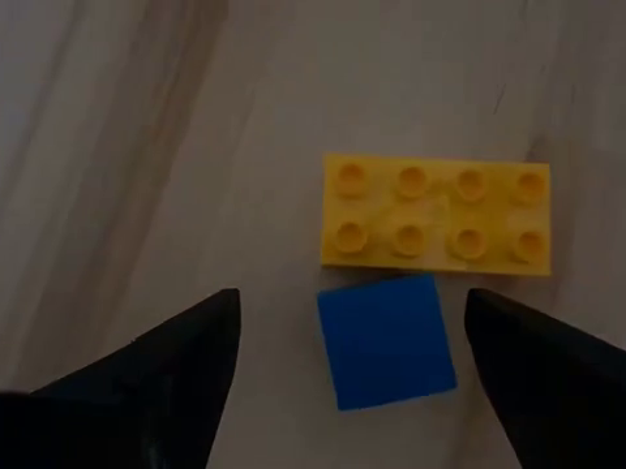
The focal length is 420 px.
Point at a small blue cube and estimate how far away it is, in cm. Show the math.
Location: (385, 341)
Edges: (326, 353), (445, 329)
Apparent span = √((445 − 326)² + (353 − 329)²) = 121 px
Real span ≈ 3.0 cm
Distance = focal length × real span ÷ apparent span = 420 × 3.0 ÷ 121 = 10.4 cm
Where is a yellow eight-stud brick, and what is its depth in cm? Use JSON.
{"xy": [434, 213], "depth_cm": 11.7}
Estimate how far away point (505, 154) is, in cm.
13.8
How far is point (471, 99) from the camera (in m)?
0.140
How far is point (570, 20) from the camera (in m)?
0.142
